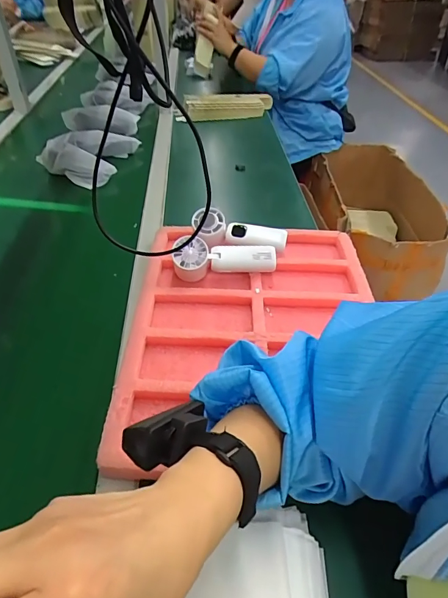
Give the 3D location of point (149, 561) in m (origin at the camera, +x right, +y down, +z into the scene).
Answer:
(-0.036, 0.128, 0.192)

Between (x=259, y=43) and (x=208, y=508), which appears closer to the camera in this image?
(x=208, y=508)

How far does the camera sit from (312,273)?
0.63m

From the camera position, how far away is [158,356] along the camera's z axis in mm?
502

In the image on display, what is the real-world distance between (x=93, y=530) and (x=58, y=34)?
1.85 m

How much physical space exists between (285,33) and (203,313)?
3.884 ft

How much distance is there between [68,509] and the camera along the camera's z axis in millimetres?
207

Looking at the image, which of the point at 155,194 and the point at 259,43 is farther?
the point at 259,43

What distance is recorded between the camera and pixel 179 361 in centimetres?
49.6

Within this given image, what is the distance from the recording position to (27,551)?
0.17 meters

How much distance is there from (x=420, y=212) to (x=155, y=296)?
4.660 feet

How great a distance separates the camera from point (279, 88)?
4.188 ft

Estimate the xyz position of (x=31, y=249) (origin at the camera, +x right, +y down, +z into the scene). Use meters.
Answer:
(-0.380, -0.098, 0.778)

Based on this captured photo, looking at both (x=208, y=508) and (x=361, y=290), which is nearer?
(x=208, y=508)

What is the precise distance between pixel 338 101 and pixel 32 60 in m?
1.15

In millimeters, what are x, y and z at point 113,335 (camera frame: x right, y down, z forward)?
(-242, 80, 867)

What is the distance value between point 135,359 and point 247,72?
3.874ft

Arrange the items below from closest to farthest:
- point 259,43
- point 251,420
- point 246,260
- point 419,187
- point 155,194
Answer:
point 251,420 < point 246,260 < point 155,194 < point 259,43 < point 419,187

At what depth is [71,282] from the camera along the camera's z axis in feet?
2.67

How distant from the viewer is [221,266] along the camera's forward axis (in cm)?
58.9

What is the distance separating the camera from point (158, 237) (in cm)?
68.0

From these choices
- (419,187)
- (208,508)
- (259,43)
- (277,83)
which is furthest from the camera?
(419,187)

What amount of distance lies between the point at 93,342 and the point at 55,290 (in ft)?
0.46
